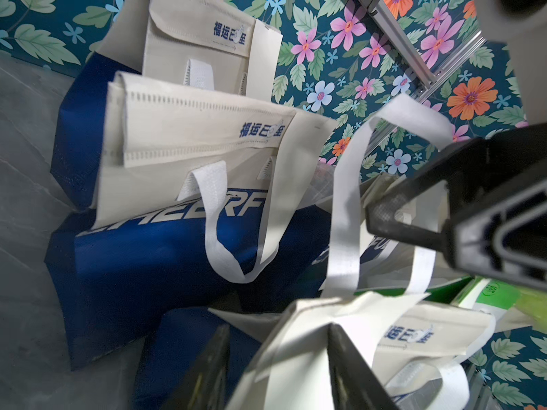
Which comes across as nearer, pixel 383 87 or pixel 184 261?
pixel 184 261

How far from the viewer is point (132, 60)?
182mm

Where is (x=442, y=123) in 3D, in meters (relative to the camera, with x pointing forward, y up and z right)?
(0.119, 0.041, 0.090)

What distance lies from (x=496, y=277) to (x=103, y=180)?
15.7cm

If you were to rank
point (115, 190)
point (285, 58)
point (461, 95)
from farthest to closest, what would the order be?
point (461, 95), point (285, 58), point (115, 190)

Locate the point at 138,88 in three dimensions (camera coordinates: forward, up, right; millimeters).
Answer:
(87, 40, -50)

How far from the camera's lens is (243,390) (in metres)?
0.068

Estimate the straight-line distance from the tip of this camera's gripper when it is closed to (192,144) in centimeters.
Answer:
9.7

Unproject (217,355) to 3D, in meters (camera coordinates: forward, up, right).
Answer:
(0.078, -0.047, -0.019)

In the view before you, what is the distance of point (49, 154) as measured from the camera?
12.90 inches

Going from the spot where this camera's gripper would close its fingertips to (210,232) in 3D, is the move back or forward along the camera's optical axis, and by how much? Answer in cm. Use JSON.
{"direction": "forward", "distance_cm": 9.2}

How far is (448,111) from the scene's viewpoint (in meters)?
0.724

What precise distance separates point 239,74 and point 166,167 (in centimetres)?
18.3

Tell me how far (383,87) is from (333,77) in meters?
0.202

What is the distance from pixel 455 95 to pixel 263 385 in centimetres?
94.1

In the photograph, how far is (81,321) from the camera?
7.27 inches

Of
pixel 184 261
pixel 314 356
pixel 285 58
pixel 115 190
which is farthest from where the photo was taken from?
pixel 285 58

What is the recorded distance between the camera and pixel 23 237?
0.259 metres

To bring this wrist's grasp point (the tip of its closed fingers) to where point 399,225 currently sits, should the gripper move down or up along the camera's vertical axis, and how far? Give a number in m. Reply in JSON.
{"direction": "up", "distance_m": 0.041}

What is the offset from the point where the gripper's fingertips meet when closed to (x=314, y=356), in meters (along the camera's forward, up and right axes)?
(0.001, -0.009, 0.013)

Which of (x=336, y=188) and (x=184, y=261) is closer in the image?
(x=336, y=188)

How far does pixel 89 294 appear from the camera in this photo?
0.174 meters

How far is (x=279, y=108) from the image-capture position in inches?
6.23

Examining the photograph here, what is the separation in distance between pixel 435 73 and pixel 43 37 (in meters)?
0.977

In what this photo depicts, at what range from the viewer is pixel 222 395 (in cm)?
6.0

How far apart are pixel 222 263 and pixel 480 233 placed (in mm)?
198

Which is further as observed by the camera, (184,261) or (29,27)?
(29,27)
